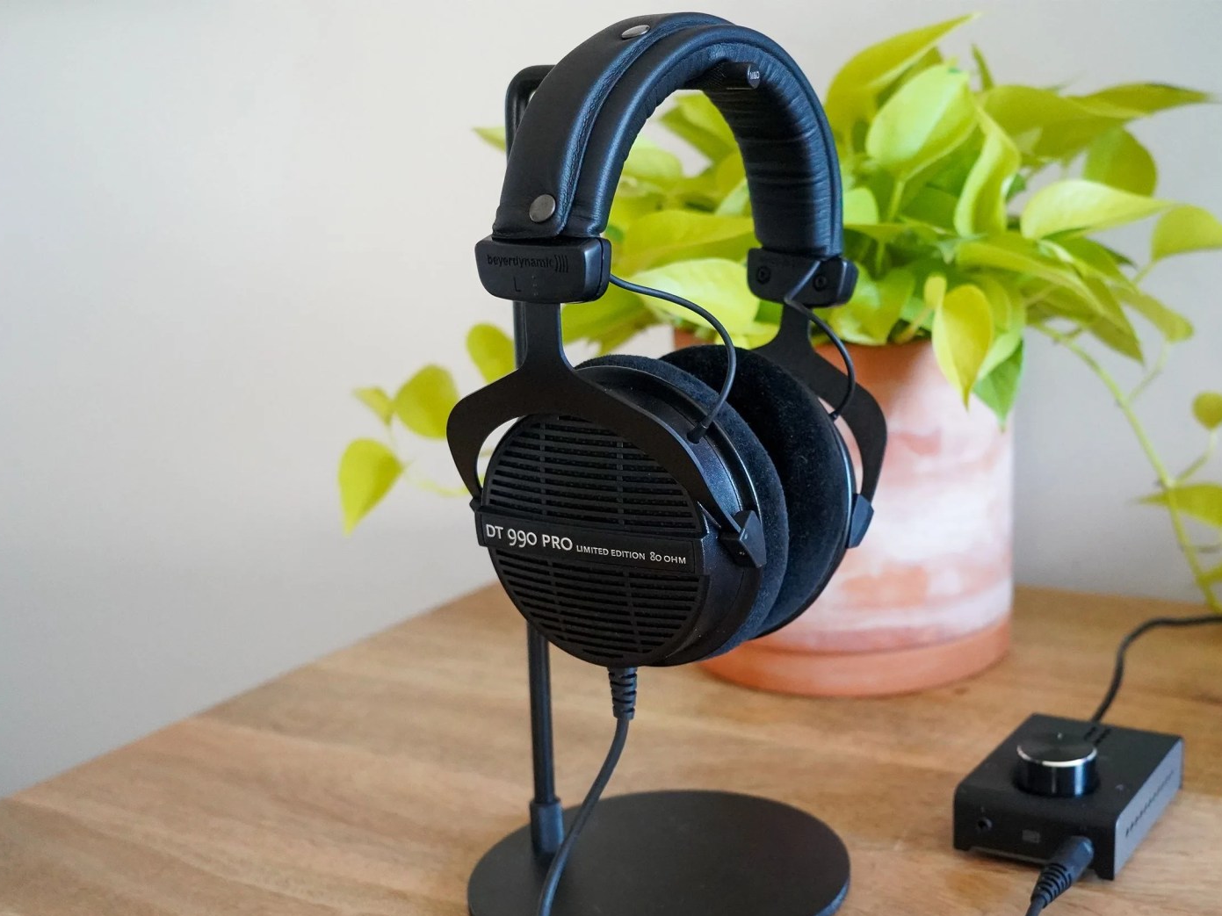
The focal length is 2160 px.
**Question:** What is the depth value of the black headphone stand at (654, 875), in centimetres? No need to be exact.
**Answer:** 77 centimetres

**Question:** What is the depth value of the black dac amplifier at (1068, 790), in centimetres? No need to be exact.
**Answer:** 79 centimetres

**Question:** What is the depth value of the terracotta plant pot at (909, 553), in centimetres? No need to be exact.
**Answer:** 93 centimetres

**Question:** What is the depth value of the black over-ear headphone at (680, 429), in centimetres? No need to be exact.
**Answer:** 66 centimetres

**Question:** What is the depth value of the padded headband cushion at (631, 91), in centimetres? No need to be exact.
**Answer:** 64 centimetres

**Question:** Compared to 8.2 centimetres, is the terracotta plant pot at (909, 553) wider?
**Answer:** yes

